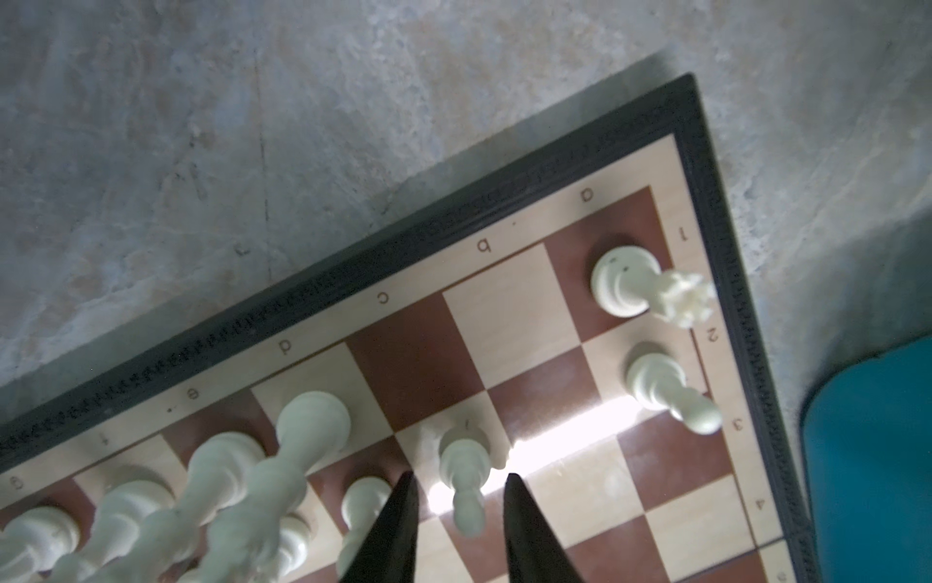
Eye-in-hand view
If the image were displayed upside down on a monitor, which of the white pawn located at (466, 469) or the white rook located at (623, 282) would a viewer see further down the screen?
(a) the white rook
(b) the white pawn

a

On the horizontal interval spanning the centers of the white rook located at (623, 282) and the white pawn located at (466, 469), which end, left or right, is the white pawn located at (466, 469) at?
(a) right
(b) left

b

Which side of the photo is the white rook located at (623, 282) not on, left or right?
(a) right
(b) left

b

